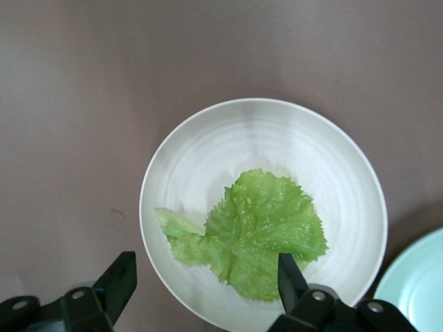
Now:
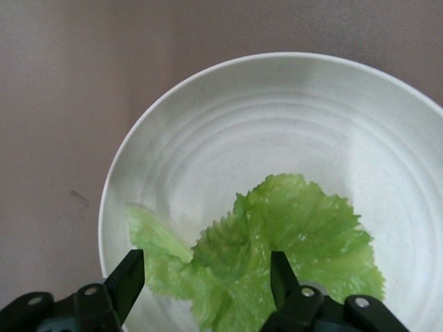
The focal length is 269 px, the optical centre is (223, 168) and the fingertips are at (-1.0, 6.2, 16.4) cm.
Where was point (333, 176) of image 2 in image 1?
[282, 165]
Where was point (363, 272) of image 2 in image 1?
[308, 219]
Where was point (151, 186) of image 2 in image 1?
[169, 194]
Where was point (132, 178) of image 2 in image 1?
[156, 191]
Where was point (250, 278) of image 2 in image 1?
[244, 239]
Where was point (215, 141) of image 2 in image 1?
[205, 156]
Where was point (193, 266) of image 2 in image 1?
[207, 237]
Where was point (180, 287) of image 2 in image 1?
[200, 255]
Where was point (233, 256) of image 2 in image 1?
[229, 225]
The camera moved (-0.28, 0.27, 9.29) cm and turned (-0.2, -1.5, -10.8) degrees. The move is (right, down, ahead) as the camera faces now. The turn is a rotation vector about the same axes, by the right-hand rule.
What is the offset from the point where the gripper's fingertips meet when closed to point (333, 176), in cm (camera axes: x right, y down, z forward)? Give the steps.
Match in image 1: (282, 165)
Lens distortion: small
With the camera's turn undone = (282, 165) rotated by (0.2, 1.5, 10.8) degrees = (289, 176)
Shift in x = 289 - 333 = -44 px
Pixels from centre = 289 - 223 = 66 px
Depth = (focal length * move right - pixels from centre * move ahead) / shift = (269 * (-0.28) - 66 * 9.29) / (-44) = (-75.32 - 613.14) / (-44) = -688.46 / (-44) = 15.6 cm
Right of the camera = (x - centre x) * depth / focal length = (333 - 223) * 15.6 / 269 = 6.4 cm
Down from the camera = (y - centre y) * depth / focal length = (176 - 168) * 15.6 / 269 = 0.5 cm
Offset = (right, down, depth) - fingertips = (6.4, 0.5, 15.6) - (-1.0, 6.2, 16.4) = (7.4, -5.7, -0.8) cm
Between the fingers? no
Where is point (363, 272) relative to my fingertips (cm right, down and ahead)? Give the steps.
Match in image 1: (308, 219)
Lens distortion: small
With the camera's turn undone = (308, 219) rotated by (0.2, 1.5, 10.8) degrees = (305, 234)
Shift in x = 305 - 363 = -58 px
Pixels from centre = 305 - 223 = 82 px
Depth = (focal length * move right - pixels from centre * move ahead) / shift = (269 * (-0.28) - 82 * 9.29) / (-58) = (-75.32 - 761.78) / (-58) = -837.1 / (-58) = 14.4 cm
Right of the camera = (x - centre x) * depth / focal length = (363 - 223) * 14.4 / 269 = 7.5 cm
Down from the camera = (y - centre y) * depth / focal length = (272 - 168) * 14.4 / 269 = 5.6 cm
Offset = (right, down, depth) - fingertips = (7.5, 5.6, 14.4) - (-1.0, 6.2, 16.4) = (8.5, -0.6, -2.0) cm
Between the fingers? no
